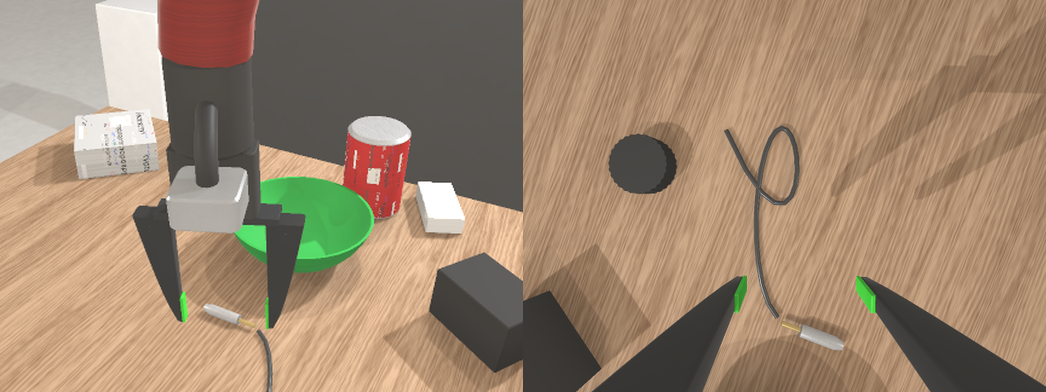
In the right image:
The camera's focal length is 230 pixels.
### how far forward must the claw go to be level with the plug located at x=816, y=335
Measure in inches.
It's 2.1 in.

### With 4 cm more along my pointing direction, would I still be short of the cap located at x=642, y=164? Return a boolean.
true

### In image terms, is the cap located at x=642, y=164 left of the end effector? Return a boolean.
true

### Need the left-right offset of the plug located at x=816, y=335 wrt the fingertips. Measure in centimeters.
From here, 1.7 cm right.

